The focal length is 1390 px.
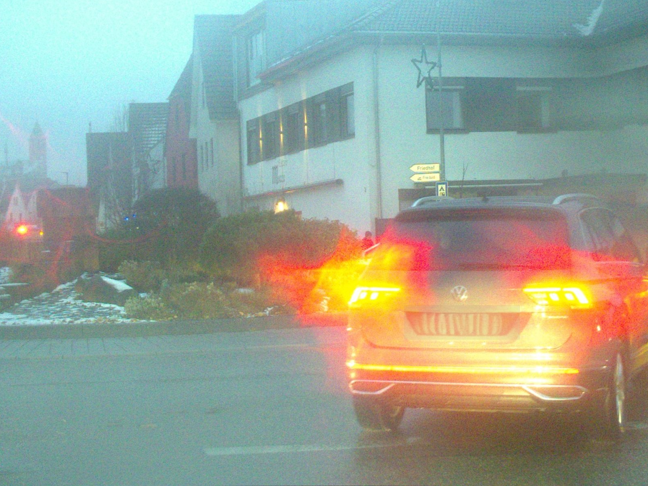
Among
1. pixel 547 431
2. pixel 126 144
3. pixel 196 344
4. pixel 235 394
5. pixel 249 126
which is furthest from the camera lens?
pixel 126 144

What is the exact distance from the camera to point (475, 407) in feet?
27.8

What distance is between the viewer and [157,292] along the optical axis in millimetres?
20580

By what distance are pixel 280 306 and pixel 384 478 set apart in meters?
10.4

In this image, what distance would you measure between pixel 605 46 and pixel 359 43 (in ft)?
26.0

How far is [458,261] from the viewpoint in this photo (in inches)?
337

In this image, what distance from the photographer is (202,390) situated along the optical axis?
12.1 metres

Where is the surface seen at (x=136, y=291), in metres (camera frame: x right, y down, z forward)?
(-2.59, 0.66, 19.18)

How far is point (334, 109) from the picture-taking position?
47508 millimetres

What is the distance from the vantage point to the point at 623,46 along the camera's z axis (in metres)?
43.3

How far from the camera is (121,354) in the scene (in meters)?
14.9

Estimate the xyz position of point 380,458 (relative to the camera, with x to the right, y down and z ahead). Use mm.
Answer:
(352, 1337, 8684)

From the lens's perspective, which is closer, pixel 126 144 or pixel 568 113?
pixel 568 113

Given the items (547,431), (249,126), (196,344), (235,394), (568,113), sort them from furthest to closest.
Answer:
1. (249,126)
2. (568,113)
3. (196,344)
4. (235,394)
5. (547,431)

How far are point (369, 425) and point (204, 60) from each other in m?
58.6

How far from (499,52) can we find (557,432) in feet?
117

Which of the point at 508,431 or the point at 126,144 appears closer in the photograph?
the point at 508,431

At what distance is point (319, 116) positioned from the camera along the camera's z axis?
155 ft

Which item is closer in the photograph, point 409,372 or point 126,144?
point 409,372

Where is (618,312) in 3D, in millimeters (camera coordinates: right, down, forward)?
(1807, 423, 8561)

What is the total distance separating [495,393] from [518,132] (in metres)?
35.7

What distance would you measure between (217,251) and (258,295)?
0.92 metres

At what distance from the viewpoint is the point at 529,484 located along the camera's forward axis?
8.12 metres
